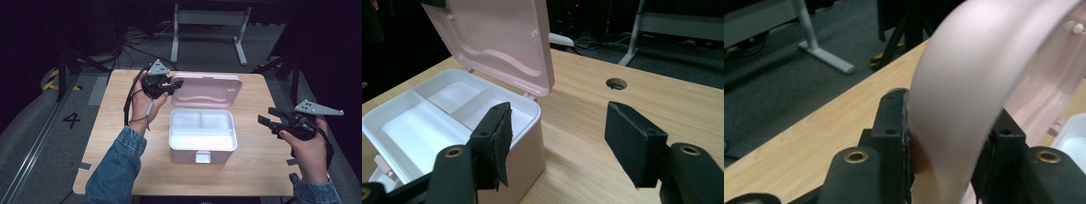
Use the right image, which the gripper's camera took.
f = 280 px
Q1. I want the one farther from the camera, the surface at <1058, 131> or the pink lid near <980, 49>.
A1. The surface at <1058, 131>.

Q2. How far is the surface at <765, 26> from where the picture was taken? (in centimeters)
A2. 166.0 centimeters.

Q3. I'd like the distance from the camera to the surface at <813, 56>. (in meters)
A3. 1.891 meters.

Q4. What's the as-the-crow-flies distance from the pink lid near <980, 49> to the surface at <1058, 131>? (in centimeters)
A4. 22.4 centimeters.

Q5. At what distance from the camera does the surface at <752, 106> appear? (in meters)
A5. 1.537 meters.

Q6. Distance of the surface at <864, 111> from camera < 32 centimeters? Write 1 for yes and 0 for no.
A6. 0

